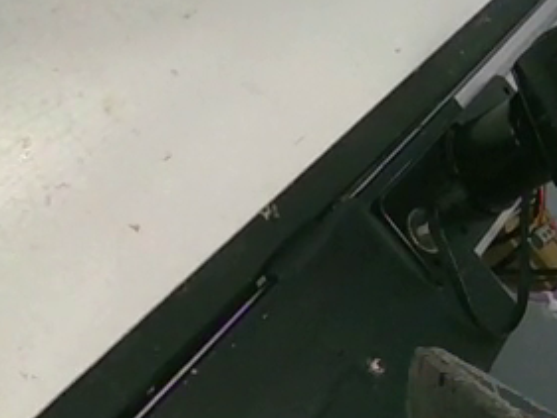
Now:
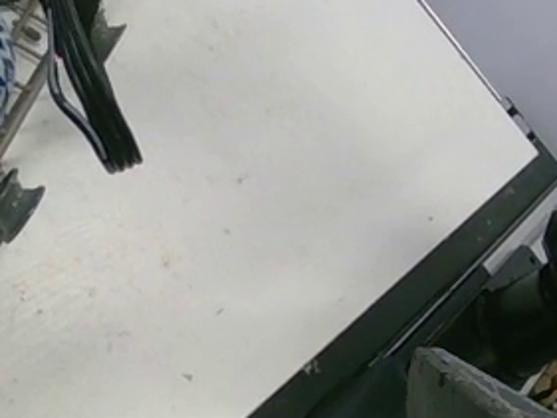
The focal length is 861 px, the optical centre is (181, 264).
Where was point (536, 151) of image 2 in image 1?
out of view
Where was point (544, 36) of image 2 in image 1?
out of view
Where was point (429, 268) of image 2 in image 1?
[395, 103]
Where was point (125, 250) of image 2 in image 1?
[62, 96]
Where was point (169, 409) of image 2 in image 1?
[116, 261]
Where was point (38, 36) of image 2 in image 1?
out of view
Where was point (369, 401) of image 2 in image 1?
[331, 244]
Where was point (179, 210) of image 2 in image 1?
[120, 51]
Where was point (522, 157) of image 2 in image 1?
out of view
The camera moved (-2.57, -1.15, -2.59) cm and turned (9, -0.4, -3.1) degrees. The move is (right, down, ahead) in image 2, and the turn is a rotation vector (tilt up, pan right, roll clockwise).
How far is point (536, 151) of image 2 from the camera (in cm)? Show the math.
Same point in image 1: out of view, so can't triangulate
Estimated depth ≈ 77.4 cm
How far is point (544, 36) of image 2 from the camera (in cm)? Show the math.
Same point in image 1: out of view, so can't triangulate
Estimated depth ≈ 80.0 cm
